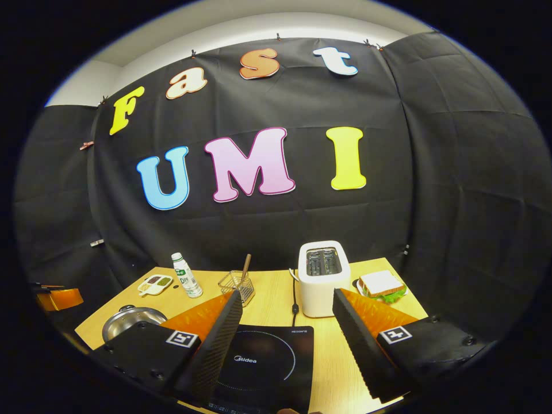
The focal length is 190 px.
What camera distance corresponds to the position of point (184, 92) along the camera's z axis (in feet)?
2.31

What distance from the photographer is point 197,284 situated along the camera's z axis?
1.952ft

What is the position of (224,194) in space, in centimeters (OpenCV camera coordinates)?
(-23.5, -6.5, 81.5)

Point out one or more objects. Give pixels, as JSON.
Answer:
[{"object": "induction cooktop", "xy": [266, 363]}]

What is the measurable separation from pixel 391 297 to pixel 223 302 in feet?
1.53

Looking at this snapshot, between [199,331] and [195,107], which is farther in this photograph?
[195,107]

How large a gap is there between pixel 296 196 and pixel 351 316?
0.74 m

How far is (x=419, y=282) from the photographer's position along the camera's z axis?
27.77 inches

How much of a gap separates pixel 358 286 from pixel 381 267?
165mm

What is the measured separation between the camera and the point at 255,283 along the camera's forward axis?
64.6 centimetres

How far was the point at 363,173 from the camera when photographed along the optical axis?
2.561 feet

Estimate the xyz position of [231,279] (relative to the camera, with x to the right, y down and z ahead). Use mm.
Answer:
(-184, 331, 680)

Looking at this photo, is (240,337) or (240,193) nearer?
(240,337)

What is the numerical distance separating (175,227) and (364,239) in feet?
3.17

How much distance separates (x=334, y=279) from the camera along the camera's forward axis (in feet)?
1.22

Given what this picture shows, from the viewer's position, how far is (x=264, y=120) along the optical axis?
75.4cm

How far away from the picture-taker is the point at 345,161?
77.5cm

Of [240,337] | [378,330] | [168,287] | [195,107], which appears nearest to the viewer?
[378,330]
